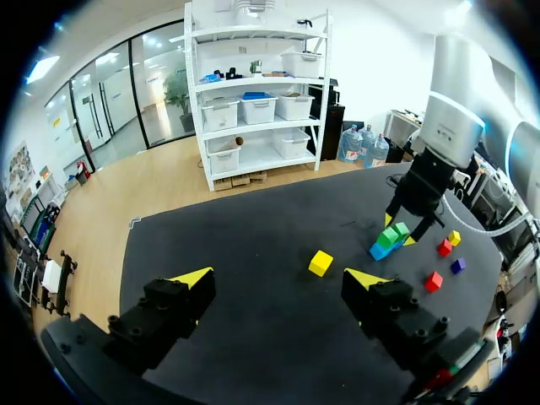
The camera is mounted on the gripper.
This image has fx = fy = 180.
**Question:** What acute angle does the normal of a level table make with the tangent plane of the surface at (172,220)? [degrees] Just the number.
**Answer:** 90

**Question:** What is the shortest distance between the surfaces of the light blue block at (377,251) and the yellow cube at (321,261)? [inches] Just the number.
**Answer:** 3.9

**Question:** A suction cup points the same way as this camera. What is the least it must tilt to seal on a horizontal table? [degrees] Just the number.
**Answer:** 47

